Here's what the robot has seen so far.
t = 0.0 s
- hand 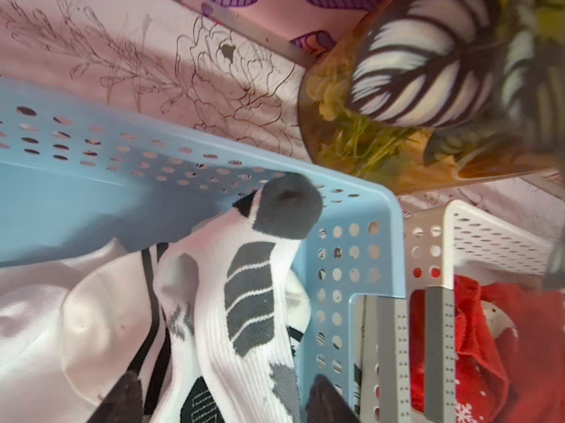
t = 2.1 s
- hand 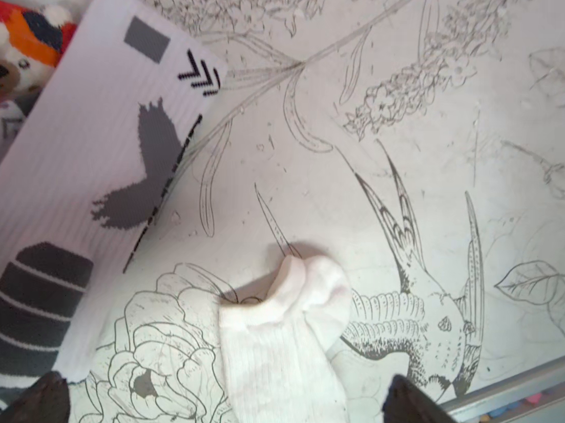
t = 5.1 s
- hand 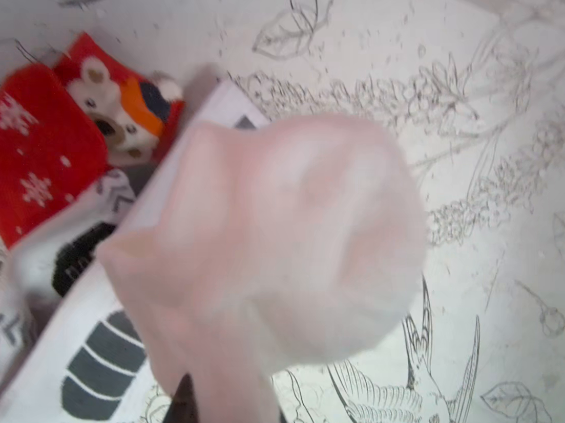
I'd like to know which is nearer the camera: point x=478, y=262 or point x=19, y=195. point x=19, y=195
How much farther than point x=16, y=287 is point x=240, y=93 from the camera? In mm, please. 41 millimetres
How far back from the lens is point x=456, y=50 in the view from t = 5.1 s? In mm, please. 249 millimetres
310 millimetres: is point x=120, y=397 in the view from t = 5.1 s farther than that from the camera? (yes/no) no
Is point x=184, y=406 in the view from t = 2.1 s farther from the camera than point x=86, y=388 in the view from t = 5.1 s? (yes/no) yes
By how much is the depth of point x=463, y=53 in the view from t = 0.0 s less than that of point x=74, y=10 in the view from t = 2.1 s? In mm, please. 31 millimetres
